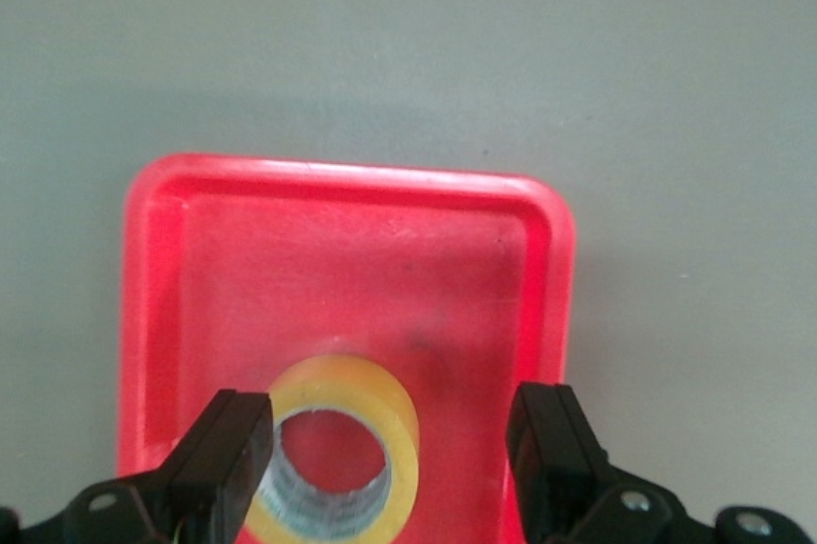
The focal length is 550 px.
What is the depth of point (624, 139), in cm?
34.7
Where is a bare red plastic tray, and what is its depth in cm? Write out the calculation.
Position in the image: (264, 264)
Edges: (121, 346), (560, 376)
Span in pixels = √((560 − 121)² + (376 − 346)²) = 440 px
Actual span ≈ 26.4 cm
Distance from the camera = focal length × actual span ÷ span in pixels = 550 × 26.4 ÷ 440 = 33.0 cm
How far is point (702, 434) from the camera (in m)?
0.362
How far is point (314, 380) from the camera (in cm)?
31.5
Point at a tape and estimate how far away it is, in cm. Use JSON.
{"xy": [306, 524], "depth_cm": 33.0}
